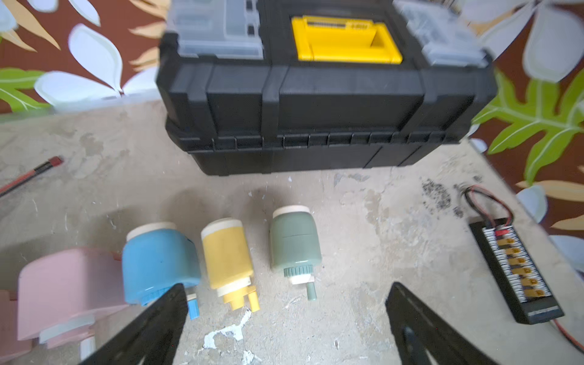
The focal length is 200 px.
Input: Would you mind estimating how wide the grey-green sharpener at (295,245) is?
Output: around 58 mm
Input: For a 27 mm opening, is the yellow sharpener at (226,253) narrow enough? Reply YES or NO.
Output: NO
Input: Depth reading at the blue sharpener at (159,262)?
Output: around 202 mm
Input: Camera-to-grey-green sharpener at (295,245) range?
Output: around 225 mm
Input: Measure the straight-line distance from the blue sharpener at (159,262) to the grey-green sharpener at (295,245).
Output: around 137 mm
